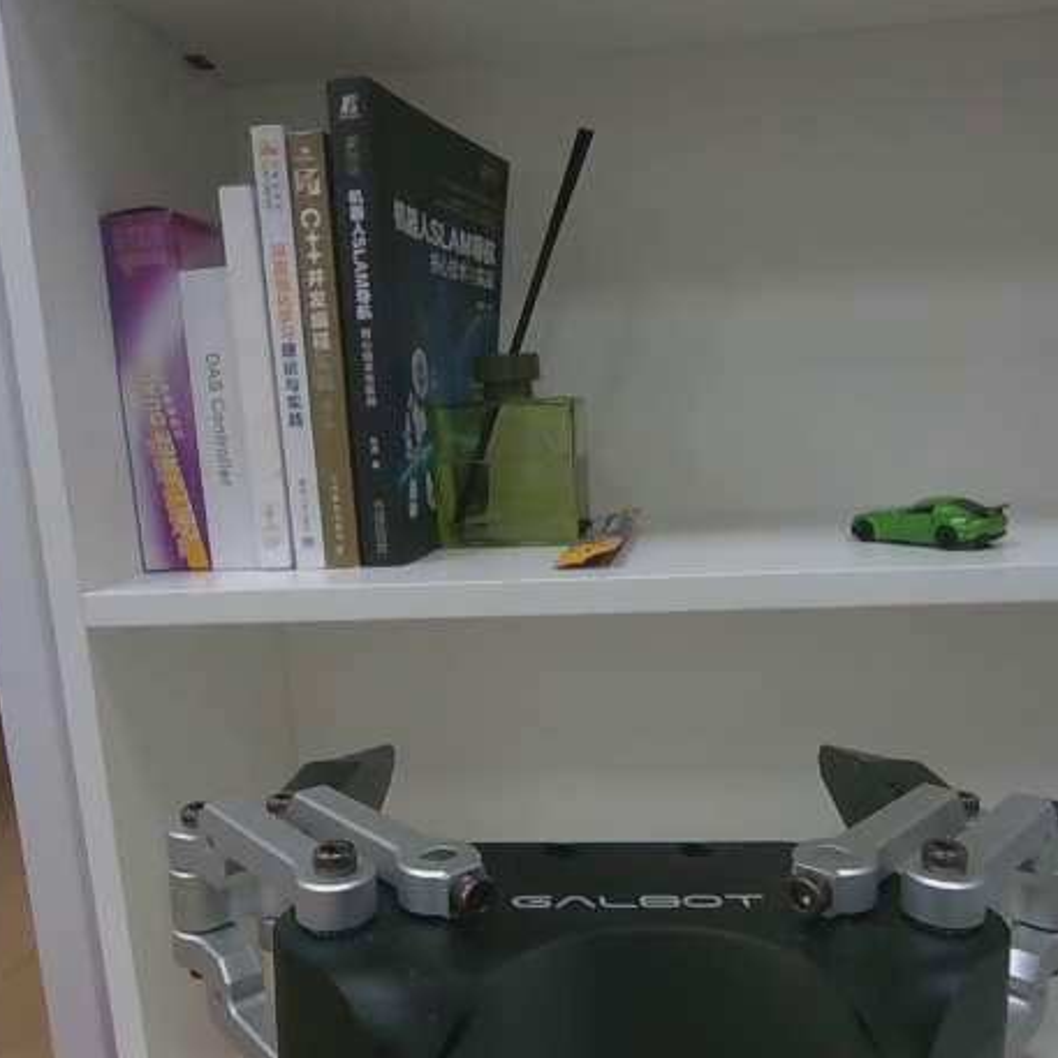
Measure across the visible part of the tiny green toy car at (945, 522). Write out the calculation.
True span ≈ 7.8 cm
Edge pixels: (853, 522), (1005, 522)
Span in pixels = 1005 - 853 = 152 px
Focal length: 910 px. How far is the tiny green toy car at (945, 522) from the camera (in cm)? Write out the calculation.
Depth = focal length · true span / span in pixels = 910 · 7.8 / 152 = 46.7 cm
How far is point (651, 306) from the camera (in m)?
0.650
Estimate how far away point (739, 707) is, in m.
0.690
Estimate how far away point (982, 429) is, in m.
0.635
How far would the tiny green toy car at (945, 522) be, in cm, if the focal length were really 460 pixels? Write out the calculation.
Depth = focal length · true span / span in pixels = 460 · 7.8 / 152 = 23.6 cm
